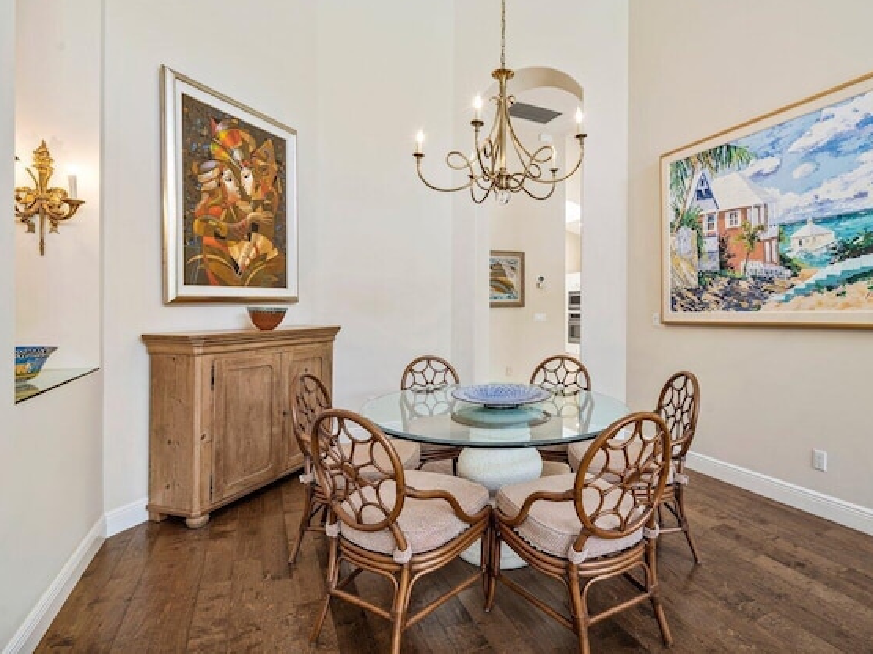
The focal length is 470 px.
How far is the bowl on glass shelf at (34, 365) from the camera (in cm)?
197.6
